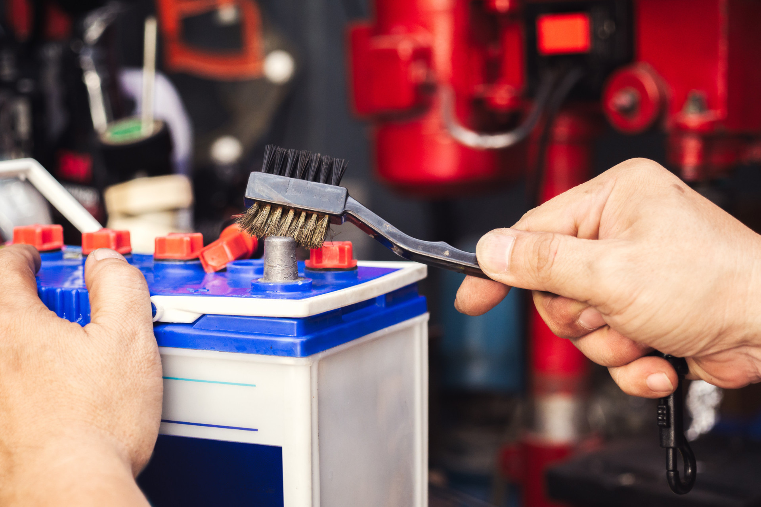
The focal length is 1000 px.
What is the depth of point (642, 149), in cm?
105.6
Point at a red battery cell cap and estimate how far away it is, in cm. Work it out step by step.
Position in the image: (228, 248)
Edge pixels: (201, 263), (254, 235)
Span in pixels = √((254 − 201)² + (263 − 235)²) = 60 px
True span ≈ 3.2 cm
Depth = focal length × true span / span in pixels = 1000 × 3.2 / 60 = 53.3 cm
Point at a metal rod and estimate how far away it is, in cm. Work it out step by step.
Position in the image: (148, 75)
Edge pixels: (147, 136), (150, 16)
Span in pixels = √((150 − 147)² + (136 − 16)²) = 120 px
True span ≈ 12.7 cm
Depth = focal length × true span / span in pixels = 1000 × 12.7 / 120 = 105.8 cm
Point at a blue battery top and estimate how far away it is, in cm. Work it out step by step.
Position in the image: (238, 286)
Edge pixels: (37, 286), (421, 313)
Span in pixels = √((421 − 37)² + (313 − 286)²) = 385 px
True span ≈ 19.2 cm
Depth = focal length × true span / span in pixels = 1000 × 19.2 / 385 = 49.9 cm
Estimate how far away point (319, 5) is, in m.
1.228
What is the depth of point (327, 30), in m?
1.233
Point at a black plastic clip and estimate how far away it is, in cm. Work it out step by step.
Position in the image: (675, 431)
Edge pixels: (671, 356), (680, 494)
Span in pixels = √((680 − 671)² + (494 − 356)²) = 138 px
True span ≈ 7.1 cm
Depth = focal length × true span / span in pixels = 1000 × 7.1 / 138 = 51.4 cm
